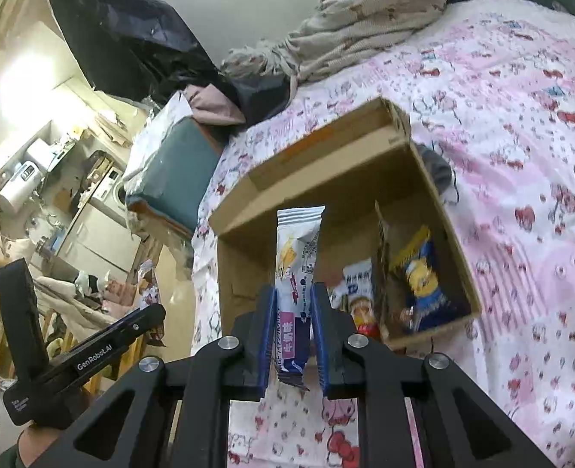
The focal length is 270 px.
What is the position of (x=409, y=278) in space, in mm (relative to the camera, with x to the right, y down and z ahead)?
(128, 47, 256)

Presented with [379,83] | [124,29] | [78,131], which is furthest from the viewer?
[78,131]

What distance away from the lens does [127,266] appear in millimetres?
2397

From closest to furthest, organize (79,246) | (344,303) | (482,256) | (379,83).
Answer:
1. (482,256)
2. (344,303)
3. (379,83)
4. (79,246)

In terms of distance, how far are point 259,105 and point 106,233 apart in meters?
2.31

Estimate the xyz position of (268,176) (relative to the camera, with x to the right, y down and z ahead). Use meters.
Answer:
(-0.036, -0.109, 0.497)

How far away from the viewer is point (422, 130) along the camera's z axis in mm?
399

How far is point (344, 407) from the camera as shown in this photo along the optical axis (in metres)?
0.27

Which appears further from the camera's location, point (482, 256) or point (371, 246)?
point (371, 246)

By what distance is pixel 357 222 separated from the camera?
362 mm

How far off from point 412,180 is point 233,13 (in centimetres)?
159.9

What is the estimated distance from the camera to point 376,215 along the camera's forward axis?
34.8 cm

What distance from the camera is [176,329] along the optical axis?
4.662ft

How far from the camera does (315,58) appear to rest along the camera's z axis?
0.86 meters

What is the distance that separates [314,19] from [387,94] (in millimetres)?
612

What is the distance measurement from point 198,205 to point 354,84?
0.58m

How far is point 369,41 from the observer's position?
2.318 ft

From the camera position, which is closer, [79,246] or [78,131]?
[79,246]

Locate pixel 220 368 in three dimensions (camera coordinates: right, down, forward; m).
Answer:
(-0.019, 0.039, 0.067)

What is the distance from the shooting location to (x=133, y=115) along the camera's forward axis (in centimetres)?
275.9

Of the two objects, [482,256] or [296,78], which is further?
[296,78]

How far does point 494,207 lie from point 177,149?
2.695ft

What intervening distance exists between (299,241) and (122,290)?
2.51 meters
